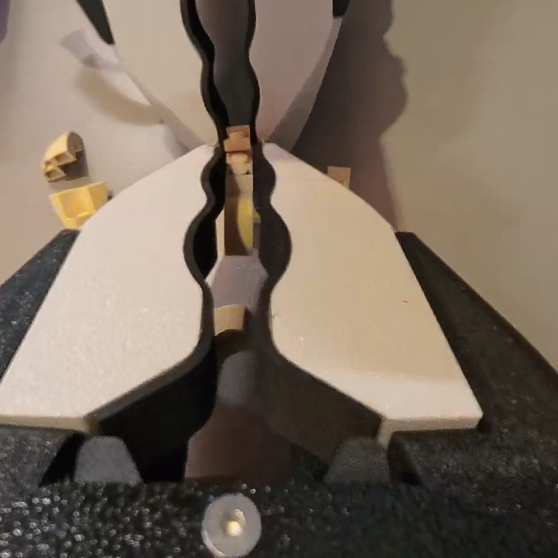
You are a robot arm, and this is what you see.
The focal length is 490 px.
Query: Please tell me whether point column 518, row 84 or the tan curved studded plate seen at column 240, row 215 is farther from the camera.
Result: Point column 518, row 84.
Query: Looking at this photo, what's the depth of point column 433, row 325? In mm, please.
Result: 80 millimetres.
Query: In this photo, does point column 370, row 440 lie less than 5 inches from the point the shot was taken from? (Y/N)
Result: Y.
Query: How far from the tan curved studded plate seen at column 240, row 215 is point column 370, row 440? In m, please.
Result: 0.081 metres.
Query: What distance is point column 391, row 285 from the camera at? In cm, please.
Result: 8.6 centimetres.
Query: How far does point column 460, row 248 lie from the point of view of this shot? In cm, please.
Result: 16.4 centimetres.
